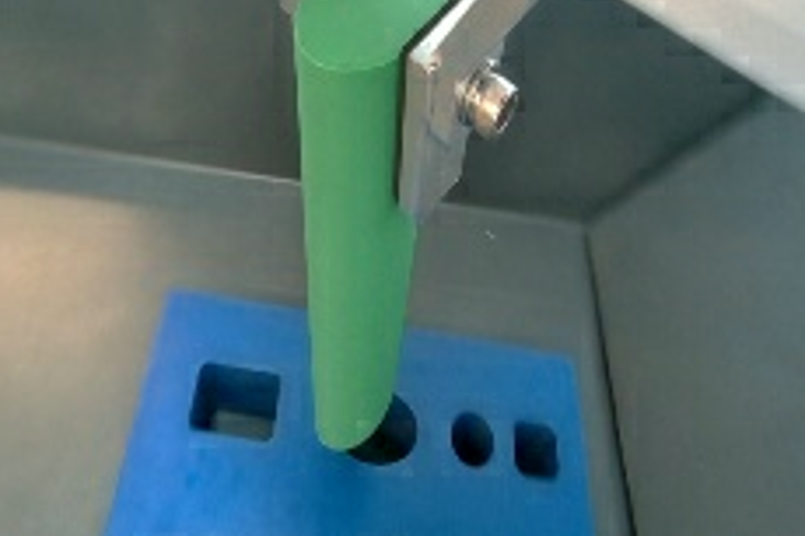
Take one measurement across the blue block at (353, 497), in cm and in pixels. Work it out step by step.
Actual size: about 22.8 cm
Endpoints: (117, 497), (586, 497)
Size in pixels = 586 - 117 = 469 px
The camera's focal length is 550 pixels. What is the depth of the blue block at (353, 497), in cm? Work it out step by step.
Distance from the camera = focal length * actual size / size in pixels = 550 * 22.8 / 469 = 26.7 cm
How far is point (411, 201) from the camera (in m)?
0.129
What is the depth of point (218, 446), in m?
0.270
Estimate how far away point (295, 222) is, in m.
0.395
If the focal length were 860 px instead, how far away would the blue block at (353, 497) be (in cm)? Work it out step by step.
Distance from the camera = focal length * actual size / size in pixels = 860 * 22.8 / 469 = 41.8 cm
